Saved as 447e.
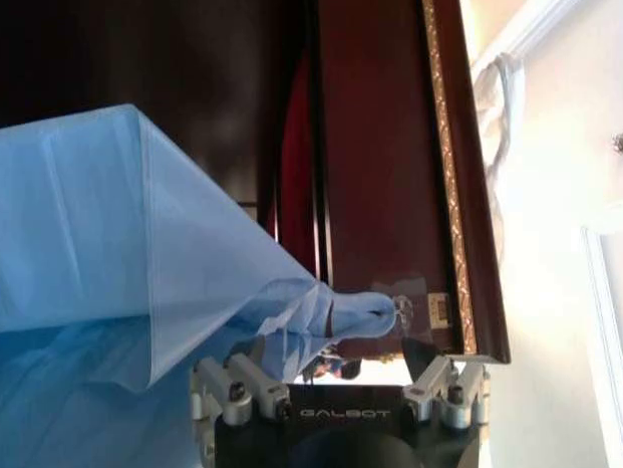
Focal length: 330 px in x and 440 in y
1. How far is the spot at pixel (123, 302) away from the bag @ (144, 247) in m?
0.035
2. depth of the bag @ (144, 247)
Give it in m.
0.227
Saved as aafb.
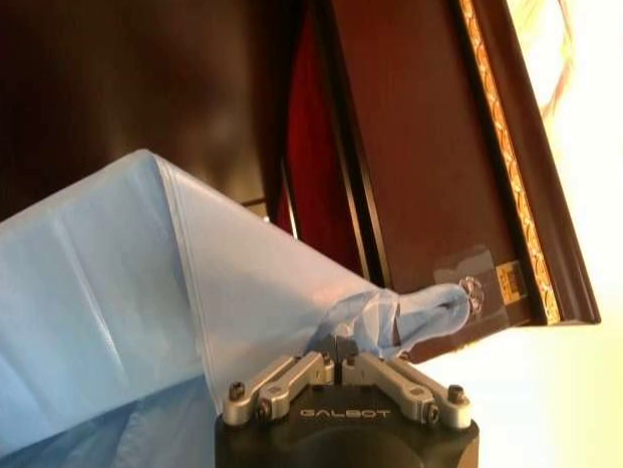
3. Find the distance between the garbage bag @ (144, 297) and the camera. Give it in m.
0.201
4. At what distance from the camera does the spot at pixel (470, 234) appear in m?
0.277
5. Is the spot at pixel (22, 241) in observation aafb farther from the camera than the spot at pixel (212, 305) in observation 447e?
no
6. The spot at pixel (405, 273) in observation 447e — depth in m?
0.312
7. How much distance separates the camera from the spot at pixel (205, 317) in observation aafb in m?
0.196
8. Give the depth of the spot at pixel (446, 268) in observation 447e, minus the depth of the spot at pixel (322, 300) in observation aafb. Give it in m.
0.112
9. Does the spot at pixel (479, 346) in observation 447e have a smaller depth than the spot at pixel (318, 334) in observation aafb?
no
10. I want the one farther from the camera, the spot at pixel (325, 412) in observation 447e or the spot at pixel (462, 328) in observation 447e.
spot at pixel (462, 328) in observation 447e
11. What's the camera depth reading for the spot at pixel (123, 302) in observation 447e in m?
0.234
